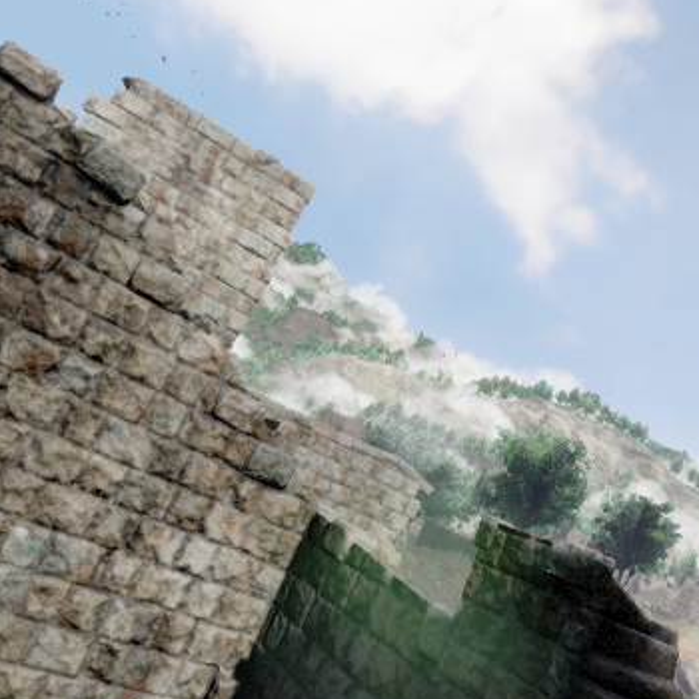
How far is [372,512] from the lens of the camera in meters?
15.4

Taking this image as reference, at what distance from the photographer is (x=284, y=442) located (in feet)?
48.6

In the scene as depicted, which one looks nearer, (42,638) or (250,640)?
(42,638)

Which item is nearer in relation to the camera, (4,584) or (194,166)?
(4,584)

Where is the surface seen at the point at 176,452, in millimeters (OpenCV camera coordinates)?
(-2157, 1306, 8425)

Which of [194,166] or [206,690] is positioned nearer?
[206,690]

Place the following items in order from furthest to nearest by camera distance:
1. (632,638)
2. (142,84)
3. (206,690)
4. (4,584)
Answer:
(142,84) > (206,690) > (4,584) > (632,638)

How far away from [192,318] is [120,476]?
2.13m

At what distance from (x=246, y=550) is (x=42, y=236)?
4691 mm

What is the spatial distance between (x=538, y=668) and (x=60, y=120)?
301 inches

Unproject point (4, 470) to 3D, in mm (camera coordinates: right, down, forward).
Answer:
(-3769, 1333, 7516)

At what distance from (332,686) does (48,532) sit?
3666 millimetres

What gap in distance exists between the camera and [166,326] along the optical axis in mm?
8385

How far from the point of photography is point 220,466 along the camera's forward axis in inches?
343

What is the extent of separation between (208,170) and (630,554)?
52.0 m

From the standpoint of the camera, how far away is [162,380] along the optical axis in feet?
27.4

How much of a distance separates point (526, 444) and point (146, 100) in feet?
140

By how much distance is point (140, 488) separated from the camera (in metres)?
8.21

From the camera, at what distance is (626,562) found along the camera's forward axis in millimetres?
52653

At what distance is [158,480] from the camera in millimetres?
8315

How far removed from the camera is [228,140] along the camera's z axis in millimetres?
13724

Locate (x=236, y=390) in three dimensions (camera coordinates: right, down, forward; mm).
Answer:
(-1480, 548, 8826)

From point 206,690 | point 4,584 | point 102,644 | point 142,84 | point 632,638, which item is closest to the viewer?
point 632,638
